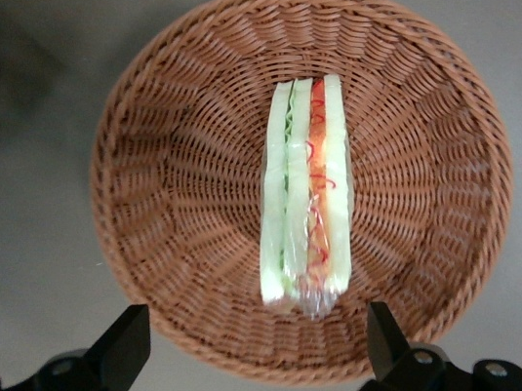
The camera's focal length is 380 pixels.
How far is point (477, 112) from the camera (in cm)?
25.8
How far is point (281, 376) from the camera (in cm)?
28.6
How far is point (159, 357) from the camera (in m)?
0.343
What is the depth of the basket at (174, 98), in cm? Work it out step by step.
Actual size ≈ 29.1 cm
Edge pixels: (115, 275), (485, 88)
Size in the image = √((485 - 115)² + (275 - 88)²) = 415 px
Distance from the camera = focal length · actual size / size in the image = 380 · 29.1 / 415 = 26.6 cm
